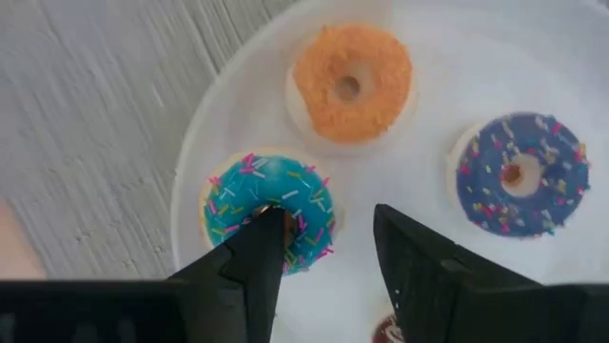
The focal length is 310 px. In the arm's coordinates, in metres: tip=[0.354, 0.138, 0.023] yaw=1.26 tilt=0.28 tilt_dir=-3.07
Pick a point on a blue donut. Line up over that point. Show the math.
Blue donut: at (278, 178)
Where the gripper would land: (333, 224)
Gap right in the image ≈ -0.017 m
Gap up in the image ≈ 0.018 m
Image right, in the arm's axes = (cos(yaw), sin(yaw)) = (cos(1.26), sin(1.26)) = (0.306, 0.952)
Image up, in the arm's axes = (-sin(yaw), cos(yaw)) = (-0.952, 0.306)
Move = gap right × image right + gap up × image up = -0.017 × (0.306, 0.952) + 0.018 × (-0.952, 0.306) = (-0.022, -0.011) m
Goal = tip + move = (0.354, 0.138) + (-0.022, -0.011) = (0.332, 0.127) m
Distance to move = √((-0.022)² + (-0.011)²) = 0.025 m
Lined up already (within 0.02 m)? 0.025 ≥ 0.02, so no
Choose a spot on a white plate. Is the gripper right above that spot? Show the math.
White plate: at (429, 113)
Where the gripper would land: (333, 224)
Gap right in the image ≈ 0.038 m
Gap up in the image ≈ 0.041 m
Image right, in the arm's axes = (cos(yaw), sin(yaw)) = (cos(1.26), sin(1.26)) = (0.306, 0.952)
Image up, in the arm's axes = (-sin(yaw), cos(yaw)) = (-0.952, 0.306)
Move = gap right × image right + gap up × image up = 0.038 × (0.306, 0.952) + 0.041 × (-0.952, 0.306) = (-0.027, 0.049) m
Goal = tip + move = (0.354, 0.138) + (-0.027, 0.049) = (0.327, 0.187) m
Distance to move = √((-0.027)² + 0.049²) = 0.056 m
Lined up (within 0.02 m)? 0.056 ≥ 0.02, so no
